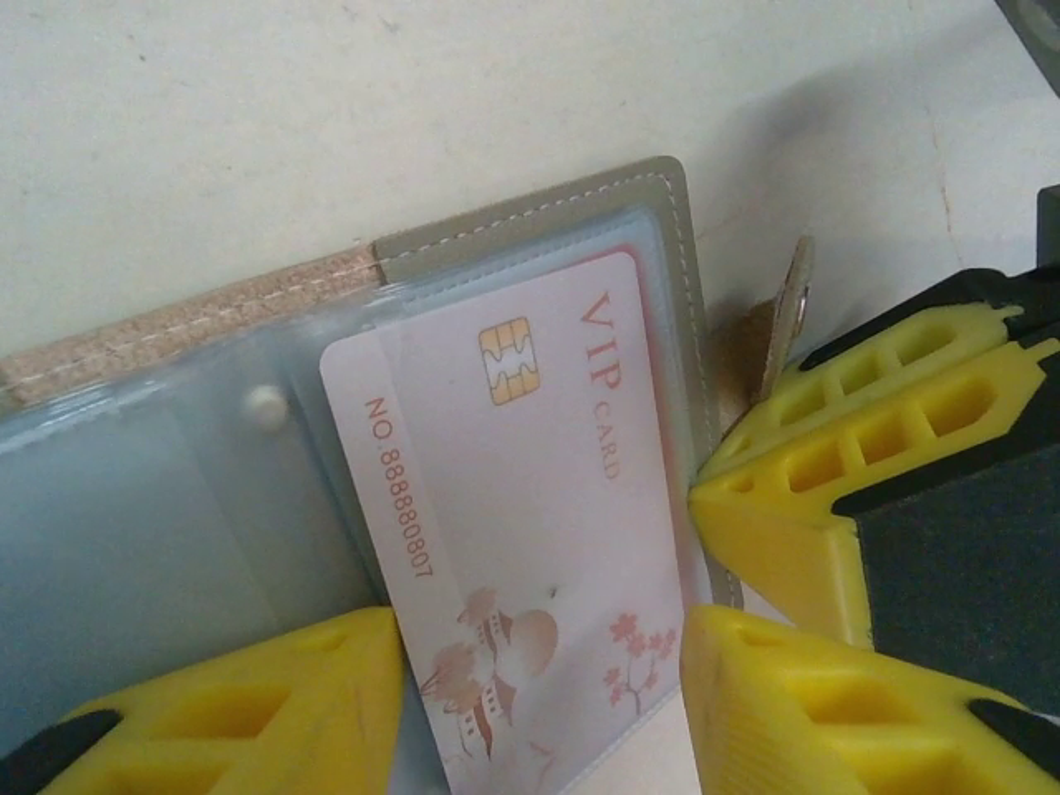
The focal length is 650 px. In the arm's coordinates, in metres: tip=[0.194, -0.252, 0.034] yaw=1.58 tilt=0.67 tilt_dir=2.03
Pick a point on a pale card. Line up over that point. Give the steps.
Pale card: pixel (515, 530)
Where the gripper would land: (496, 606)
Offset right in the picture ≈ 0.004 m
Offset up in the picture ≈ 0.011 m
Picture right, in the arm's axes = (cos(yaw), sin(yaw)) = (cos(1.58), sin(1.58)) = (-0.009, 1.000)
Picture up, in the arm's axes = (-sin(yaw), cos(yaw)) = (-1.000, -0.009)
Move = offset right × picture right + offset up × picture up = 0.004 × (-0.009, 1.000) + 0.011 × (-1.000, -0.009) = (-0.011, 0.004) m
Target = tip + move = (0.194, -0.252) + (-0.011, 0.004) = (0.183, -0.248) m
Length of the move = √((-0.011)² + 0.004²) = 0.012 m
Lined up before moving (within 0.02 m)? 0.012 < 0.02, so yes
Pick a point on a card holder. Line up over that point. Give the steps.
Card holder: pixel (497, 224)
Where the gripper would land: (496, 606)
Offset right in the picture ≈ 0.004 m
Offset up in the picture ≈ 0.059 m
Picture right, in the arm's axes = (cos(yaw), sin(yaw)) = (cos(1.58), sin(1.58)) = (-0.009, 1.000)
Picture up, in the arm's axes = (-sin(yaw), cos(yaw)) = (-1.000, -0.009)
Move = offset right × picture right + offset up × picture up = 0.004 × (-0.009, 1.000) + 0.059 × (-1.000, -0.009) = (-0.059, 0.003) m
Target = tip + move = (0.194, -0.252) + (-0.059, 0.003) = (0.135, -0.249) m
Length of the move = √((-0.059)² + 0.003²) = 0.059 m
Lined up before moving (within 0.02 m)? 0.059 ≥ 0.02, so no
